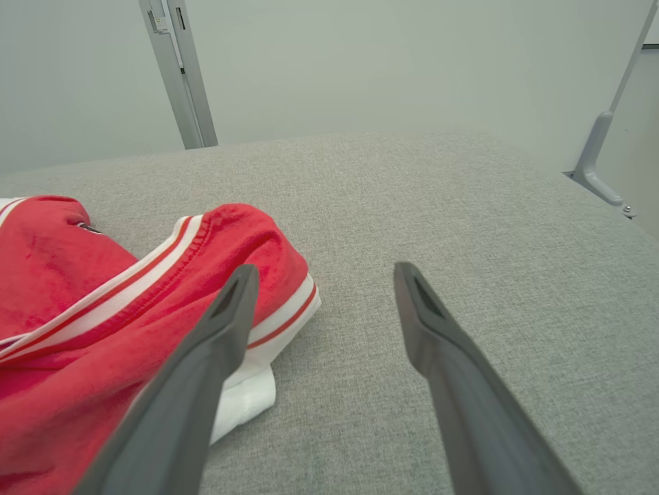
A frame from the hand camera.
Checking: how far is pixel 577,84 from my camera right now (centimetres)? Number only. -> 77.7
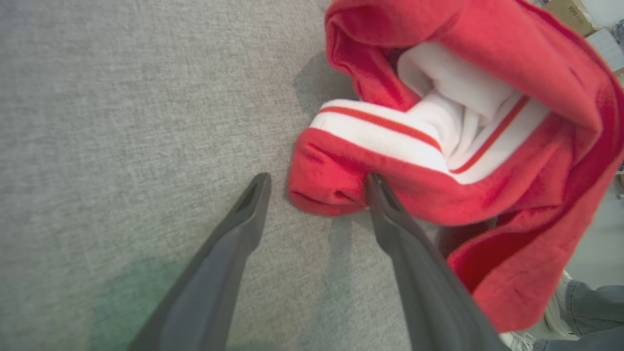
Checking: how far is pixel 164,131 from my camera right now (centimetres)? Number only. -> 9.0
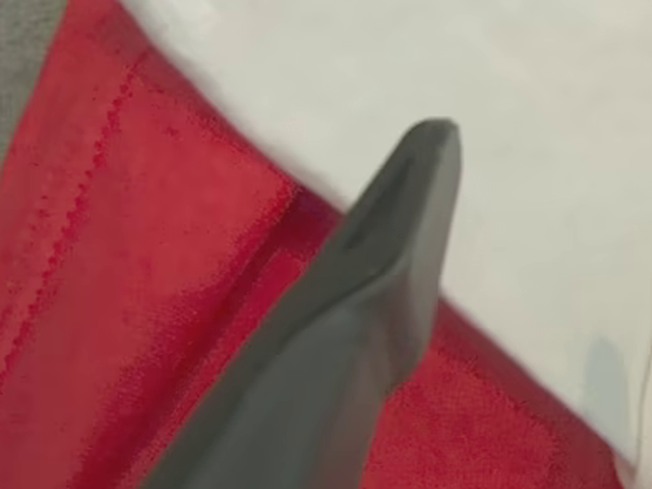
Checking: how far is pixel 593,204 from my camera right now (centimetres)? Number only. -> 14.7
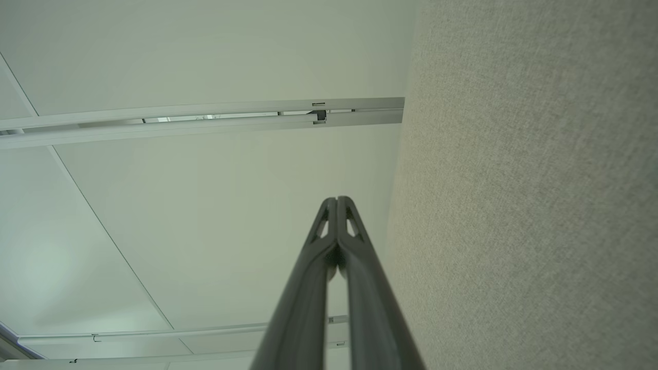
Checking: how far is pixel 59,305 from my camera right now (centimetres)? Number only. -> 102.1
